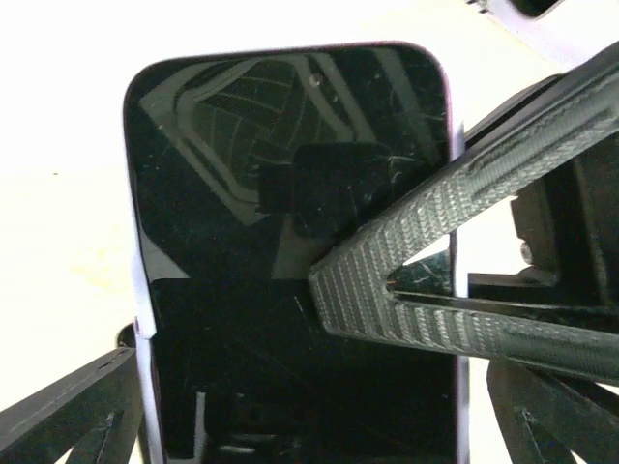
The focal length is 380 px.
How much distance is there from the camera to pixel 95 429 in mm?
82

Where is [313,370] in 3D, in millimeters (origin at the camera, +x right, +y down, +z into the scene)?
(1, 31, 86)

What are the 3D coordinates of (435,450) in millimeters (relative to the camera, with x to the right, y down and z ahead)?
(29, 51, 87)

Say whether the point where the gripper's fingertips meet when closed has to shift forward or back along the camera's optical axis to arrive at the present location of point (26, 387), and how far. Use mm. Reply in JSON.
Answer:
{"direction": "forward", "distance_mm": 247}

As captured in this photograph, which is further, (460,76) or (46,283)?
(460,76)

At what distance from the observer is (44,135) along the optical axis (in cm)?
45.6

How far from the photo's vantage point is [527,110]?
0.229 feet

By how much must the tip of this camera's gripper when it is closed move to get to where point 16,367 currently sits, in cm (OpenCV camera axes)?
(-27.7, 9.2, 25.5)

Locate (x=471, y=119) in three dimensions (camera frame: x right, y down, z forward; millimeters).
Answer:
(202, -144, 473)

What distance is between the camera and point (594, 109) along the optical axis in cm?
6.0

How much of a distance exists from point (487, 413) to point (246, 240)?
0.325 metres

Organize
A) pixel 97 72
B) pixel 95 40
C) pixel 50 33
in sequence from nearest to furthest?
pixel 50 33 < pixel 95 40 < pixel 97 72

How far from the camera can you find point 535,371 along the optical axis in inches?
2.97

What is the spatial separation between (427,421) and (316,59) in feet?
0.277

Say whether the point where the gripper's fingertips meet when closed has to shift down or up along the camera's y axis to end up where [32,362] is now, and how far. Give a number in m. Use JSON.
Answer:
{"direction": "down", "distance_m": 0.088}

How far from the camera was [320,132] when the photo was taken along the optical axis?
7.8 centimetres

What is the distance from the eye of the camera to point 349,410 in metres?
0.088

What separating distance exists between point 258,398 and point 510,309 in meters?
0.059

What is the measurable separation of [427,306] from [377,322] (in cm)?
1.0

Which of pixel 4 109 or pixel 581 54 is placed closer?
pixel 4 109

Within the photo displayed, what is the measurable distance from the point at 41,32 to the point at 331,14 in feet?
1.169

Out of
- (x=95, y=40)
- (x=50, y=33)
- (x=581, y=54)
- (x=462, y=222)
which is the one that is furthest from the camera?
(x=581, y=54)

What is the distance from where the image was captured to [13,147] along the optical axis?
44.7cm

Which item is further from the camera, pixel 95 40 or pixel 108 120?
pixel 108 120

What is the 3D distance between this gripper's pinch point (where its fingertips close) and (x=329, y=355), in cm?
1.4

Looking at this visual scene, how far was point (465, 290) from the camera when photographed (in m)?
0.081

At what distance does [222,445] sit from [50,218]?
1.443 ft
